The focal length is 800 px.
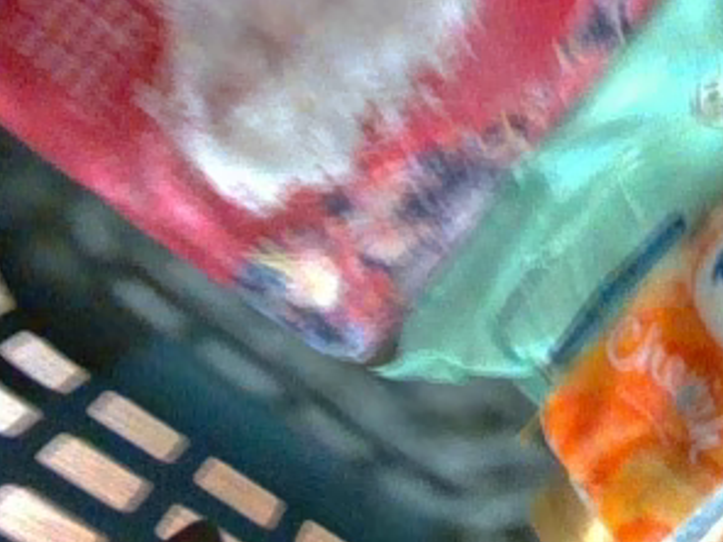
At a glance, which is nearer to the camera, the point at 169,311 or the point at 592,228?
the point at 592,228

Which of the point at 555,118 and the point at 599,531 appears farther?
the point at 599,531

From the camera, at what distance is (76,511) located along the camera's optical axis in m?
0.217

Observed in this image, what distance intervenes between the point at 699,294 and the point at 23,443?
0.175 meters

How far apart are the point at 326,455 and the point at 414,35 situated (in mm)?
150

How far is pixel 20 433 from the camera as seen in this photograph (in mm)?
226

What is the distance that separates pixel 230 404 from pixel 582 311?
0.405ft

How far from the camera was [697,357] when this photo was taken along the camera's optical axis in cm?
16.7

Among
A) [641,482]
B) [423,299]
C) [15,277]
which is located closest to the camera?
[641,482]

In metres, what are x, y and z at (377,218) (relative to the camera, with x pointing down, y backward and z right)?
(-0.012, -0.182, 0.004)

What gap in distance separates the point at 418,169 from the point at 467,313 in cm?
3.8

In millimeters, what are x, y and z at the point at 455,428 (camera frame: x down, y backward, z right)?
(51, -256, 31)

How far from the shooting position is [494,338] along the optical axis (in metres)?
0.196

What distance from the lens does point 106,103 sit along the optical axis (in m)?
0.186

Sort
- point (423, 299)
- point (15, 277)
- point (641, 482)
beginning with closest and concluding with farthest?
1. point (641, 482)
2. point (423, 299)
3. point (15, 277)

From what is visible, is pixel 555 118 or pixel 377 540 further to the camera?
pixel 377 540

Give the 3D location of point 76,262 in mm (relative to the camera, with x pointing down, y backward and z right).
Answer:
(-3, -263, -84)

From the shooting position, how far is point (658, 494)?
0.540 ft

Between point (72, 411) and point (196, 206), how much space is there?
0.290ft

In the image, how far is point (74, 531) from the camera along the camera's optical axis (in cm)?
21.2

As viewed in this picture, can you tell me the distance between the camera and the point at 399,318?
191 millimetres

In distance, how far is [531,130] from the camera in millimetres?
175

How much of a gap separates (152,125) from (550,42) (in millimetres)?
88
